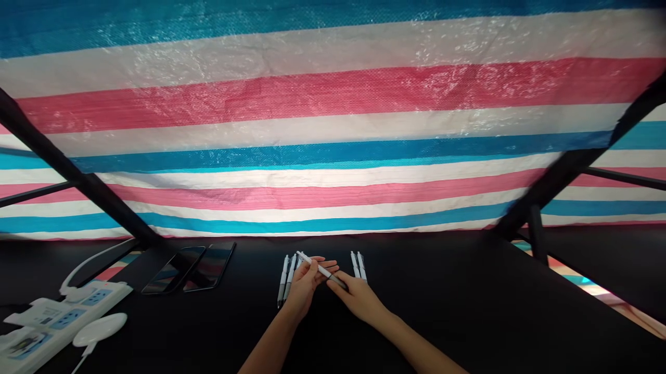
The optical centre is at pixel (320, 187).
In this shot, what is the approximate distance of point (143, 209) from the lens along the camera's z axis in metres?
0.484

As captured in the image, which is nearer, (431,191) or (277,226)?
(431,191)

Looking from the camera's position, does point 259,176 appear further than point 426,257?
No

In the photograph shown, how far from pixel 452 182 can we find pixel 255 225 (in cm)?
51.9

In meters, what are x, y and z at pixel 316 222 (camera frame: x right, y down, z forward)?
(-0.010, 0.129, 0.455)

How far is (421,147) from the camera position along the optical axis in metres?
0.304

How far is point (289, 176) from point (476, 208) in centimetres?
53.3

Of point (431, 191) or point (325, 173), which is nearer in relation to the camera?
point (325, 173)

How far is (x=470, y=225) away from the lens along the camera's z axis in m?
0.523

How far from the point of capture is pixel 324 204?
1.286 ft

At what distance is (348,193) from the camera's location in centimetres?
37.4

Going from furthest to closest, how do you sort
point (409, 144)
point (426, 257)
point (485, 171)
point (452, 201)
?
point (426, 257)
point (452, 201)
point (485, 171)
point (409, 144)

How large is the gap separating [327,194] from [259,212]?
0.609 ft

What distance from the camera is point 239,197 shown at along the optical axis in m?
0.389

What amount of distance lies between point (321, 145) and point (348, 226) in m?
0.320

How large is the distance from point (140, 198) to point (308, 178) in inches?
18.42

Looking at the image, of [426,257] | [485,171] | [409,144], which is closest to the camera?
[409,144]

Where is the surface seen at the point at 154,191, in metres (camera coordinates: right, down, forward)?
(-0.404, 0.013, 0.400)

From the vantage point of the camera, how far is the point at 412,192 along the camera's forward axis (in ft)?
1.266

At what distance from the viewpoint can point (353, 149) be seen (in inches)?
11.98

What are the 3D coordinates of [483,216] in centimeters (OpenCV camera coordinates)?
(49.5, 11.7, 49.5)

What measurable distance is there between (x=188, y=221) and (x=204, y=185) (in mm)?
204

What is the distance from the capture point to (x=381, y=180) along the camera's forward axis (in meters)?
0.357
